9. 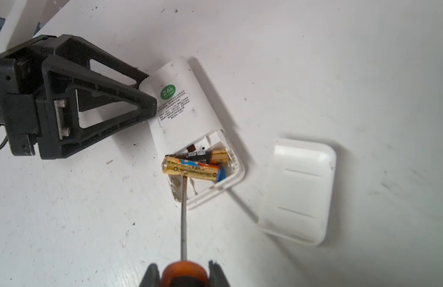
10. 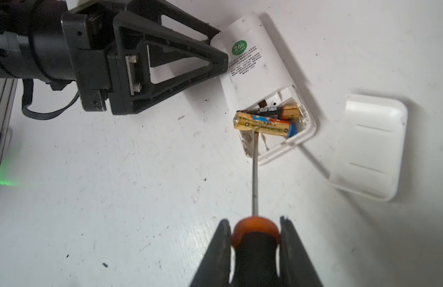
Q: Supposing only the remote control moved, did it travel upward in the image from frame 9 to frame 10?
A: yes
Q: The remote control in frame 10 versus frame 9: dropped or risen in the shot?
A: risen
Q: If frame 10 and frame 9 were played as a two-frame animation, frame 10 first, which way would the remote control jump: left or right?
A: left
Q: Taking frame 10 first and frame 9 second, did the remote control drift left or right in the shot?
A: left
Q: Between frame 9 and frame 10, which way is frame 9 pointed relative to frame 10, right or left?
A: right
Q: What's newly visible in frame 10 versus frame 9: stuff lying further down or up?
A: down
